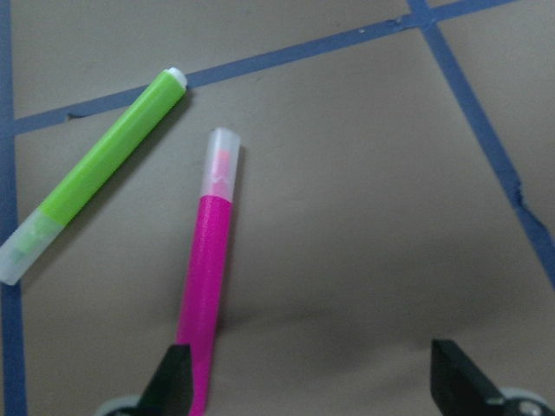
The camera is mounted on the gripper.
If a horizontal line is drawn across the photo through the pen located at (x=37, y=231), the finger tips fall below it.
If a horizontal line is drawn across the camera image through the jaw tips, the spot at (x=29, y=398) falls below it.
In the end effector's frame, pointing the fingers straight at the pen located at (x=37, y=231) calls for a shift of 12.4cm left and 4.3cm up.
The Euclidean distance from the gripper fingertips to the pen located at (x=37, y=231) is 13.5cm.
